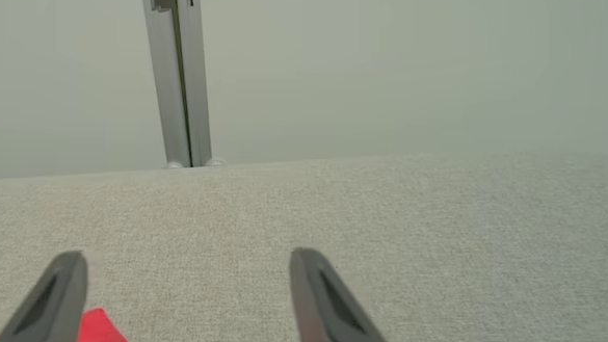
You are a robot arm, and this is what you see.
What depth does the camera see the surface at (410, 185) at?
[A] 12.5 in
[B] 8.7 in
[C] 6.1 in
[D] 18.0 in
[D] 18.0 in
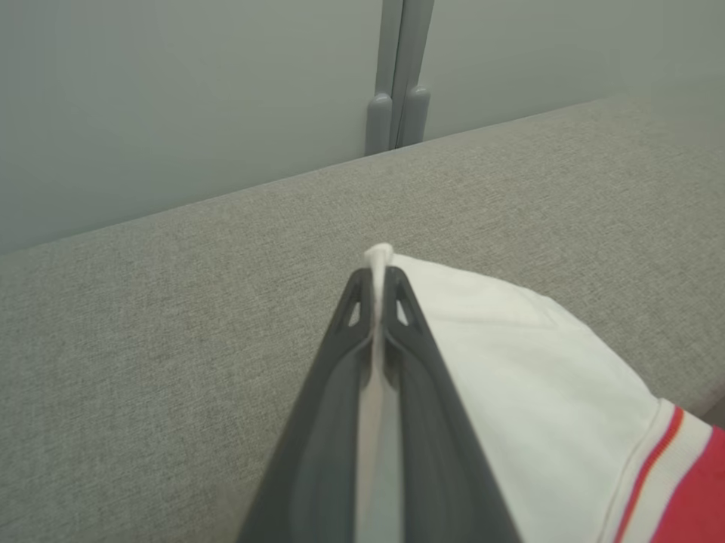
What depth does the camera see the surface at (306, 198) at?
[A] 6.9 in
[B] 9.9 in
[B] 9.9 in
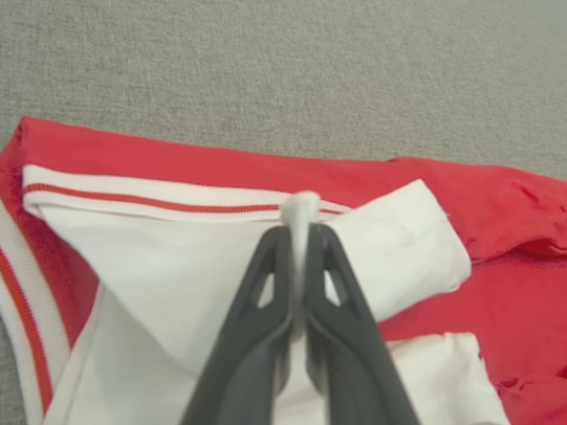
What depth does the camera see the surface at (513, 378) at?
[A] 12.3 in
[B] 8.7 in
[B] 8.7 in
